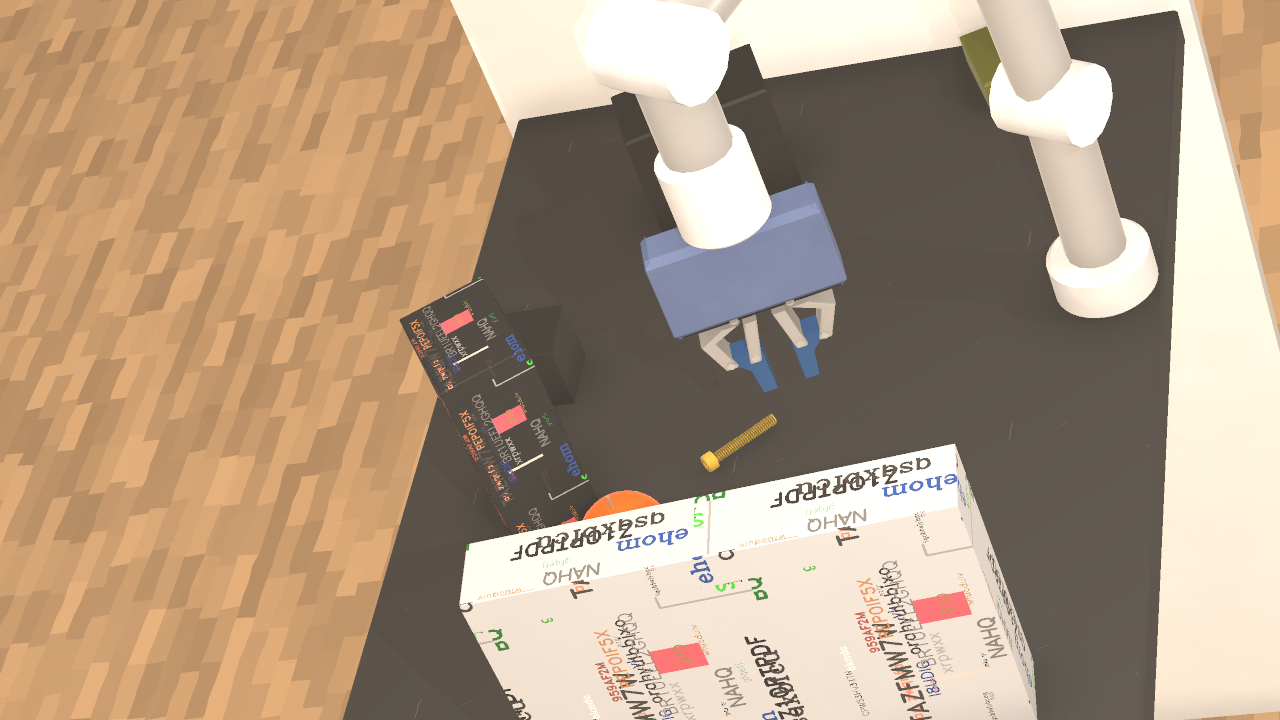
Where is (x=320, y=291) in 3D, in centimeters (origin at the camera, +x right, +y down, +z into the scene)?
(-39.2, -8.4, 367.4)

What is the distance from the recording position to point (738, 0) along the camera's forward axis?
162.8 centimetres

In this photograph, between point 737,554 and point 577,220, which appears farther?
point 577,220

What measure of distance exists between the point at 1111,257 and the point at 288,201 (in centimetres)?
203.2

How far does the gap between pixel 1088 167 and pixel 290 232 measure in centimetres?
201.1

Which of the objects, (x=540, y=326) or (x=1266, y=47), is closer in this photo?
(x=540, y=326)

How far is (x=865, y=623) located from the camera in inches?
66.68

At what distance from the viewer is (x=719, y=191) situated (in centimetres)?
164.5

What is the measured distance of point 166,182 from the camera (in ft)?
13.02

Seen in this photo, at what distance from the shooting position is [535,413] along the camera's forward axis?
1.92 m

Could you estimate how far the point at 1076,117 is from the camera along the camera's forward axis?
1873 millimetres

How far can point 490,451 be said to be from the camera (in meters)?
1.92

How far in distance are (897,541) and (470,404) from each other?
35.9 cm

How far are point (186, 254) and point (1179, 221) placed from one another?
5.895 ft

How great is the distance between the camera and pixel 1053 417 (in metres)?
1.93

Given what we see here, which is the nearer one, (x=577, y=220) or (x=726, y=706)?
(x=726, y=706)

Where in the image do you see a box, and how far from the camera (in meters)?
(500,409), 1.907 meters

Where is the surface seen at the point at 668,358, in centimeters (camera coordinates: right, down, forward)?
(2.0, -0.1, 209.5)
